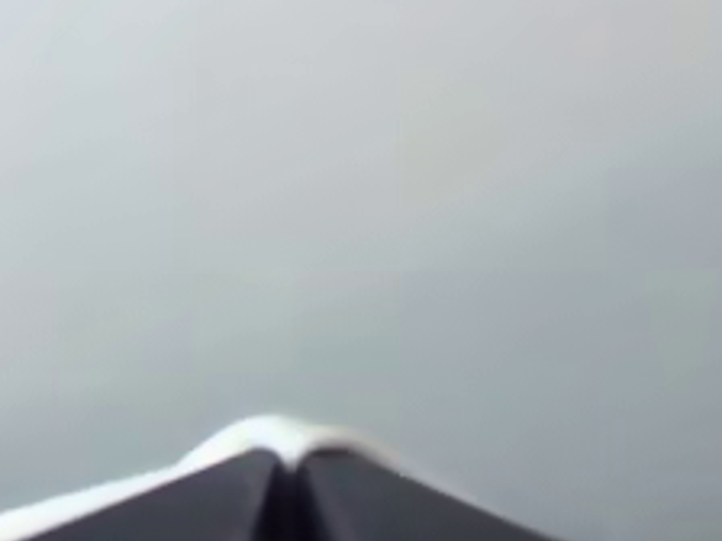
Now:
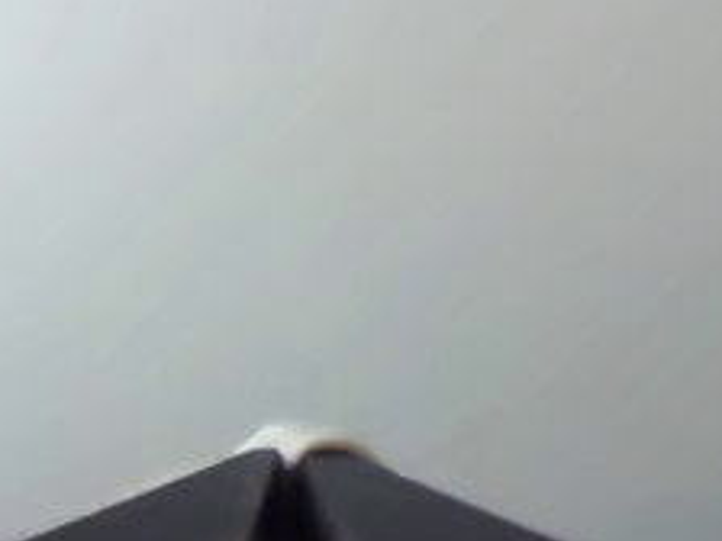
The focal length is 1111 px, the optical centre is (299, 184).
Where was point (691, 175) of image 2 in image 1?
out of view
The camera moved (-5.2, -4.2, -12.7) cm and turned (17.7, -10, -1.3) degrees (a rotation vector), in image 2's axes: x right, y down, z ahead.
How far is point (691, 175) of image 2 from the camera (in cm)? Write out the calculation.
In image 1: out of view, so can't triangulate
Estimated depth: about 58.3 cm
